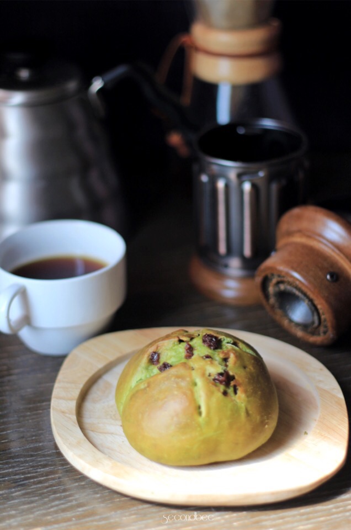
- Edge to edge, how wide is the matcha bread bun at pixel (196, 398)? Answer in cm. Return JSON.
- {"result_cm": 9.7}
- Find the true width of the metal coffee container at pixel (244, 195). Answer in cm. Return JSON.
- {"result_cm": 8.4}
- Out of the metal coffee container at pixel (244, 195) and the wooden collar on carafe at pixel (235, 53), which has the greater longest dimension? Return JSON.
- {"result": "metal coffee container"}
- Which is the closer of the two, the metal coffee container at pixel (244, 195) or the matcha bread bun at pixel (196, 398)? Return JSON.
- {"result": "matcha bread bun"}
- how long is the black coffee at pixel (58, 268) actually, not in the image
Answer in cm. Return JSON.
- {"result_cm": 7.0}
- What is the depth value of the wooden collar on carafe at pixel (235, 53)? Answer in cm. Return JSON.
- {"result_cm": 79.3}
